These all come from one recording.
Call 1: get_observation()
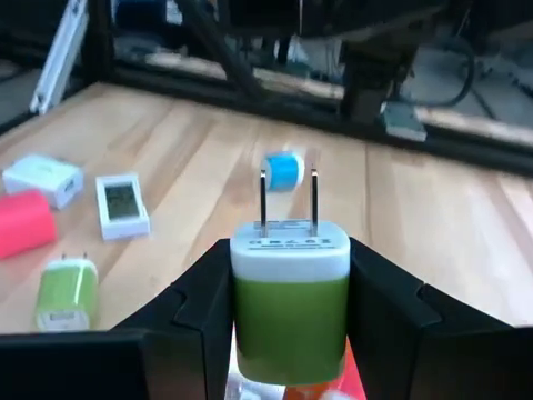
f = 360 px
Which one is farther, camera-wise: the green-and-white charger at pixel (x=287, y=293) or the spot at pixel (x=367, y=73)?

spot at pixel (x=367, y=73)

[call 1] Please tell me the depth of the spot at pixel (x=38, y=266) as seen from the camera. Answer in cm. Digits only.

24.4

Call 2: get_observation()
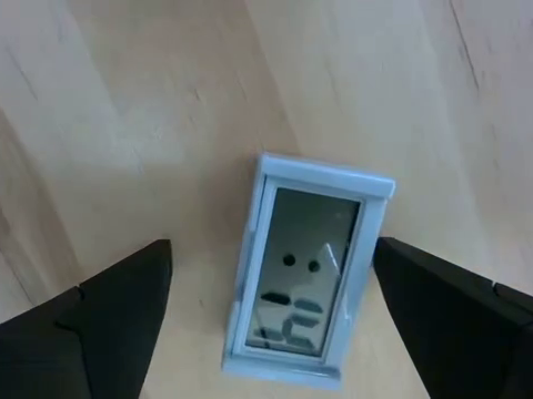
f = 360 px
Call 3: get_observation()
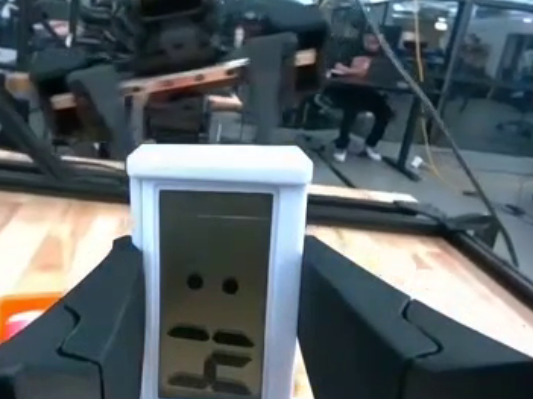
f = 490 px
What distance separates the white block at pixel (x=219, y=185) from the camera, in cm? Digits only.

9.8

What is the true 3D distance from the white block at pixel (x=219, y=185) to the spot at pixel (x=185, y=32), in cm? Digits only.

22.0

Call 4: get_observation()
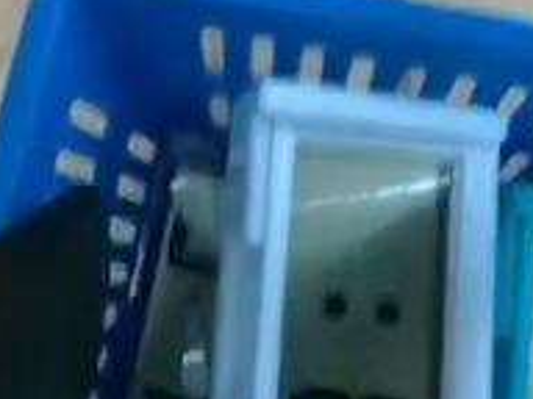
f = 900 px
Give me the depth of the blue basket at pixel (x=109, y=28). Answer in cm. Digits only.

12.5

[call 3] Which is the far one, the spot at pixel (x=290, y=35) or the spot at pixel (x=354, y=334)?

spot at pixel (x=290, y=35)

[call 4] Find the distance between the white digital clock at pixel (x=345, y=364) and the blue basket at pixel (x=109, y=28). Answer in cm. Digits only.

5.5

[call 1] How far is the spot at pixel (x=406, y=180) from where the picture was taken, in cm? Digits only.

41.3

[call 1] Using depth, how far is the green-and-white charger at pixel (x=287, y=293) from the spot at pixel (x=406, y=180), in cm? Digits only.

36.5

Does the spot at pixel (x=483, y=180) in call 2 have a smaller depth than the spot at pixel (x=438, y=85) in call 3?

Yes

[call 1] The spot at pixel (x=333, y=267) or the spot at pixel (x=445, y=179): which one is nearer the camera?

spot at pixel (x=333, y=267)

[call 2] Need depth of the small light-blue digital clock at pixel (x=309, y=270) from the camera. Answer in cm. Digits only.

10.4

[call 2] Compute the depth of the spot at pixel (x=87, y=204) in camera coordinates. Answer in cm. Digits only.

10.7

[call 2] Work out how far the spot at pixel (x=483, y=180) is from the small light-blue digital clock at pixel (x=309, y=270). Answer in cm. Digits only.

6.1

